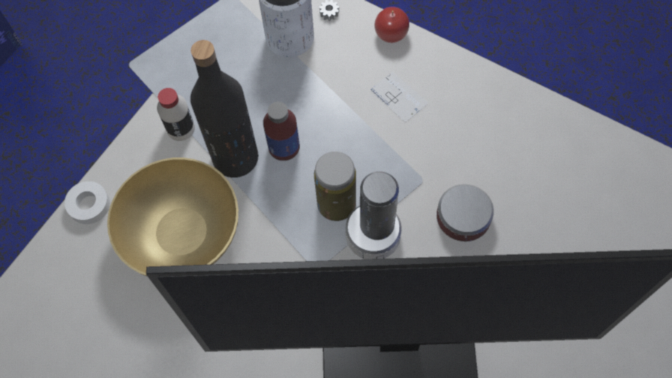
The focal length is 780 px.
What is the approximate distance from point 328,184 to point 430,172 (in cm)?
22.1

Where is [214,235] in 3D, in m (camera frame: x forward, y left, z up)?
(1.212, 0.187, -0.071)

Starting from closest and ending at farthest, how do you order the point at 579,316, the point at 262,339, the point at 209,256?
the point at 579,316, the point at 262,339, the point at 209,256

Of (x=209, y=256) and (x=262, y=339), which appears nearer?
(x=262, y=339)

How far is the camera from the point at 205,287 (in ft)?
2.623

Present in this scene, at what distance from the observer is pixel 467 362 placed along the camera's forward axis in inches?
44.02

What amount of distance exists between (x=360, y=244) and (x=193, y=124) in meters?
0.351

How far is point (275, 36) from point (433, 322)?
23.00 inches

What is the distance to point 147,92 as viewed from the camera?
2.082 meters

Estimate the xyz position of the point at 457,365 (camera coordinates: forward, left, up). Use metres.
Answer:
(1.117, -0.174, -0.252)

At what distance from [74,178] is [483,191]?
1.179 meters

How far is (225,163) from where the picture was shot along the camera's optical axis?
1214mm

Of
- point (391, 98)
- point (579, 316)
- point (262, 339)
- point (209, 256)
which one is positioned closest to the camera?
point (579, 316)

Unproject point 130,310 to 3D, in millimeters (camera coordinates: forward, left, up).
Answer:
(1172, 307, -181)

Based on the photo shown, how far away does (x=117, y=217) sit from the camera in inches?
46.72

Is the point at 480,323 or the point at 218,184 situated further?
the point at 218,184

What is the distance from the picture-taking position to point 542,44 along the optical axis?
2.117 metres

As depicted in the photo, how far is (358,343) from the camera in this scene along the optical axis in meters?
1.032

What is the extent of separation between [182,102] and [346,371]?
48.4cm

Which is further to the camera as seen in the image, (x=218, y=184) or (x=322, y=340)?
(x=218, y=184)

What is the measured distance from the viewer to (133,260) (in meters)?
1.169

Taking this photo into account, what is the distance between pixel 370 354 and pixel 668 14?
1517mm

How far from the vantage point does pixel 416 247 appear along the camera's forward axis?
1204 millimetres
